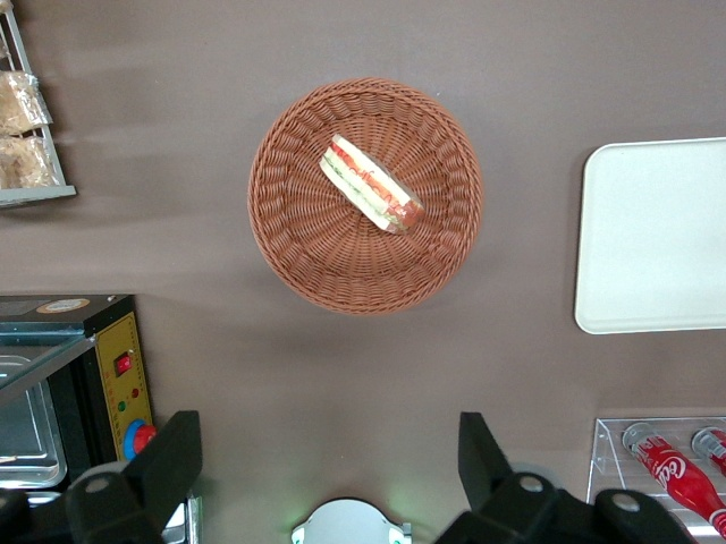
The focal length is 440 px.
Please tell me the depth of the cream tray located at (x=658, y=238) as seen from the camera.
60.6 centimetres

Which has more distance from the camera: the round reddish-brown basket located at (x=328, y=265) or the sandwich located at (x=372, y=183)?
The round reddish-brown basket

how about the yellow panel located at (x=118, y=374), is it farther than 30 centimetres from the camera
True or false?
True

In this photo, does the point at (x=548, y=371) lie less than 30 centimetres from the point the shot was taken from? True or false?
False

